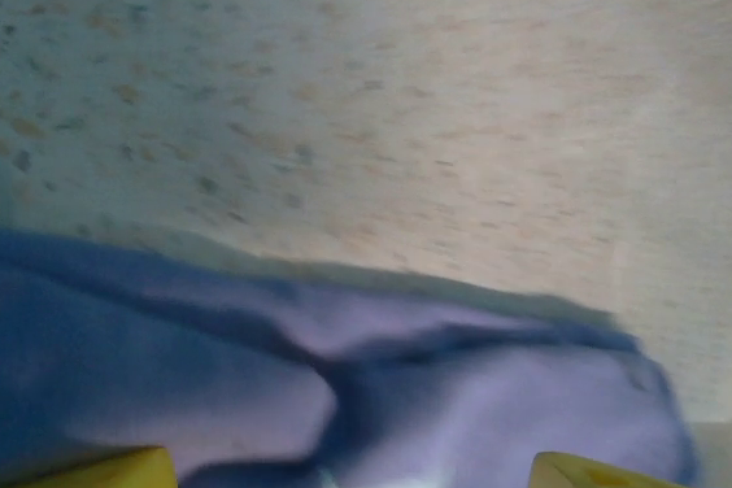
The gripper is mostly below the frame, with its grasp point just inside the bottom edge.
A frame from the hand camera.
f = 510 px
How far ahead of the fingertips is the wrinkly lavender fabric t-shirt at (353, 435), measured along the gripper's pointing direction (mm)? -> 24 mm along the approach axis.
